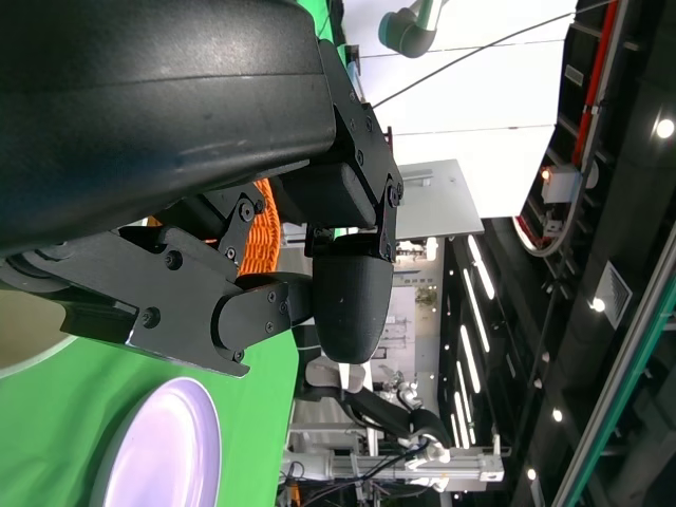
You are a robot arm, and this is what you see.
Q: Report the depth value at the point at (630, 182).
A: 3.85 m, roughly.
Q: Report the depth value at the point at (447, 336).
A: 6.46 m, roughly.
Q: Report the depth value at the point at (660, 121).
A: 3.33 m, roughly.
Q: Report the depth value at the point at (523, 187).
A: 2.45 m, roughly.
Q: Report the depth value at the point at (82, 380).
A: 0.30 m, roughly.
